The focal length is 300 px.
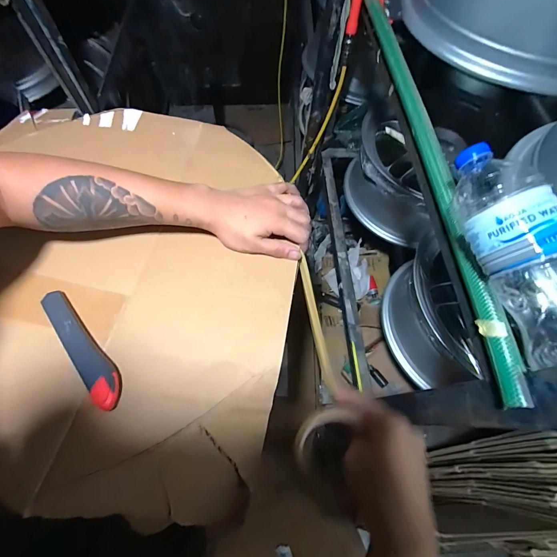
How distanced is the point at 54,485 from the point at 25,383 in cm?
11.4

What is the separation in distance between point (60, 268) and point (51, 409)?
0.172 m

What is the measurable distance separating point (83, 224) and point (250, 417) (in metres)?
0.295

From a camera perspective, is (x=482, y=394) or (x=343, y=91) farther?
(x=343, y=91)

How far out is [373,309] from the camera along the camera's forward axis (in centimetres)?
116.5

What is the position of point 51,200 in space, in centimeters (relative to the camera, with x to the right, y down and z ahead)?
(-24.3, -8.4, 31.5)

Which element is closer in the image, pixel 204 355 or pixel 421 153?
pixel 204 355

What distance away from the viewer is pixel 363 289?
3.929 ft

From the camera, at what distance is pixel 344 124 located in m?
1.096

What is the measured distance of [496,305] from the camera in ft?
1.006

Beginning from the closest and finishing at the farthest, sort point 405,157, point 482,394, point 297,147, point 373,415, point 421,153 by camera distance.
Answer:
1. point 373,415
2. point 482,394
3. point 421,153
4. point 405,157
5. point 297,147

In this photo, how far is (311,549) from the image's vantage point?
1.120 metres

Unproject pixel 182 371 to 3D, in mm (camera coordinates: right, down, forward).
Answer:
(-107, 103, 334)

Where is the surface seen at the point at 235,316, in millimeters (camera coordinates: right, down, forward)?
(-53, 46, 371)

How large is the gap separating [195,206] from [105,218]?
10.5cm

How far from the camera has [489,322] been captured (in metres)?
0.303

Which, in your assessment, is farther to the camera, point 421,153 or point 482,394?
point 421,153

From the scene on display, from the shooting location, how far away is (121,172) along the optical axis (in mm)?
353

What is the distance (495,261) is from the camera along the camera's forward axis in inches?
10.74

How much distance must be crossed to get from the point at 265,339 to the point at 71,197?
266mm

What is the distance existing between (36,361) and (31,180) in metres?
0.197

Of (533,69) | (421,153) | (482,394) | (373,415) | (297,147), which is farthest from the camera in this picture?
(297,147)

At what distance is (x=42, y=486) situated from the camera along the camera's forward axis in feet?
0.892
